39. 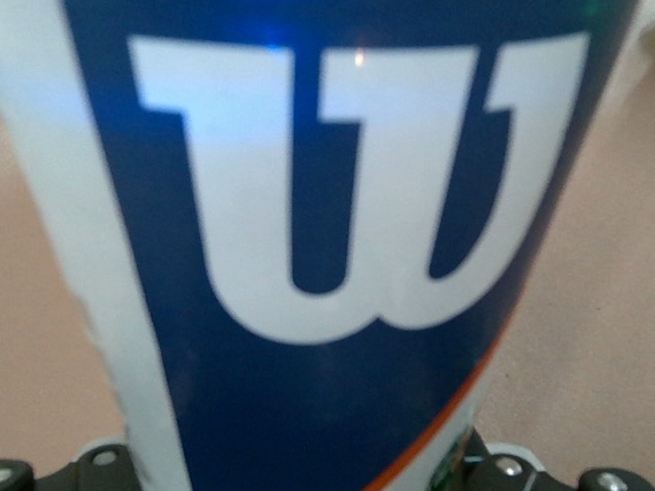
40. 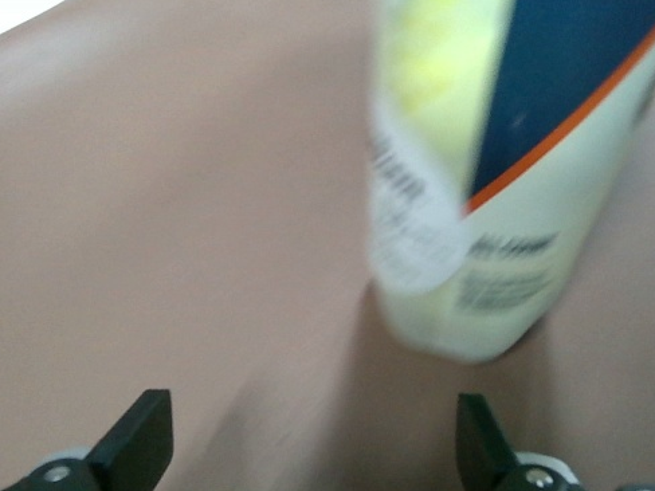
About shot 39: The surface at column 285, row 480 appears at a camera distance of 7.3 cm.
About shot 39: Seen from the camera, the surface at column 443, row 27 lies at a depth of 4.5 cm.
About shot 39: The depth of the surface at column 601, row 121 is 35.3 cm.
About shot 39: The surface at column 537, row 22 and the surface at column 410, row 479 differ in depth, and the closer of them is the surface at column 537, row 22.
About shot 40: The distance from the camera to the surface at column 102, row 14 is 39.8 cm.
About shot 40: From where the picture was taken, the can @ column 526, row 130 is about 11.0 cm away.
